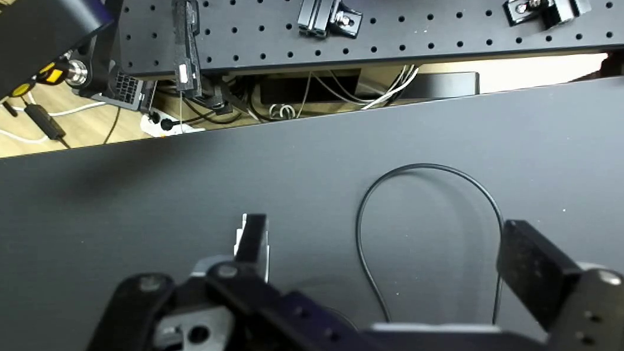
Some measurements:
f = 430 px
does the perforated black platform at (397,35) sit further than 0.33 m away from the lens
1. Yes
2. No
1

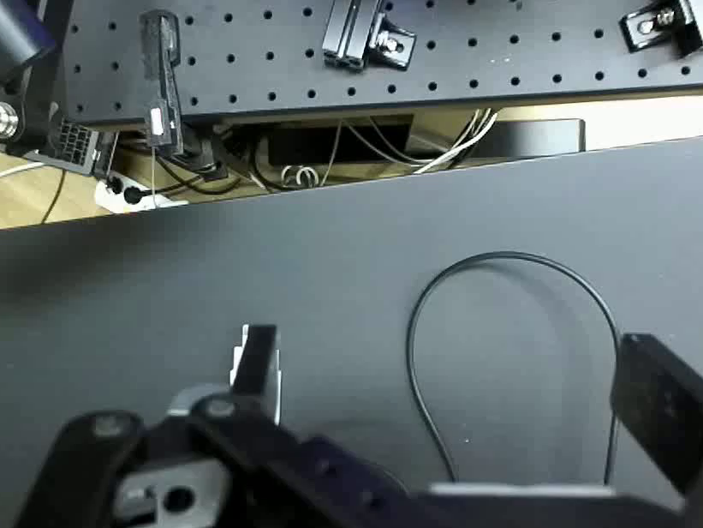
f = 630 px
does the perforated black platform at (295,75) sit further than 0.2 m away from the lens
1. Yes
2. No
1

